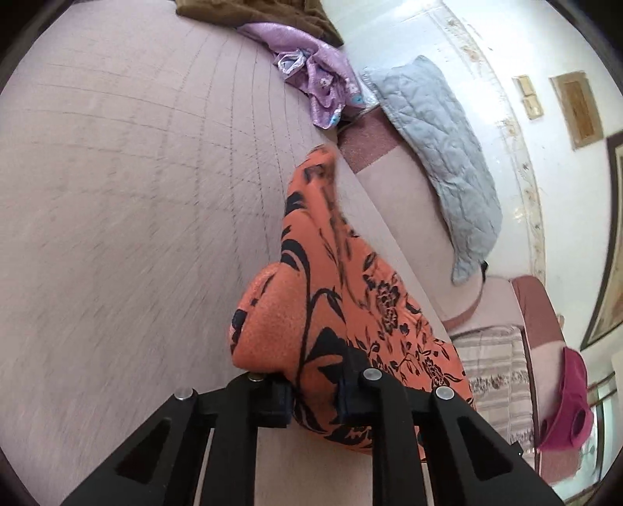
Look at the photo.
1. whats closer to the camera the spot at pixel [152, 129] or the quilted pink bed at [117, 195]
The quilted pink bed at [117, 195].
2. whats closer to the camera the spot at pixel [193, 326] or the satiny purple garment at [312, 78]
The spot at pixel [193, 326].
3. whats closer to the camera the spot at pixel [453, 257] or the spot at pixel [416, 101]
The spot at pixel [416, 101].
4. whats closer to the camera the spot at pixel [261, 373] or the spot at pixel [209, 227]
The spot at pixel [261, 373].
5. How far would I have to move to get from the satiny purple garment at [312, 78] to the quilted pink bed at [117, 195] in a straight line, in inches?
About 15.2 in.
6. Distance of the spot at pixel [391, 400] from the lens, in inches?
About 2.4 in.
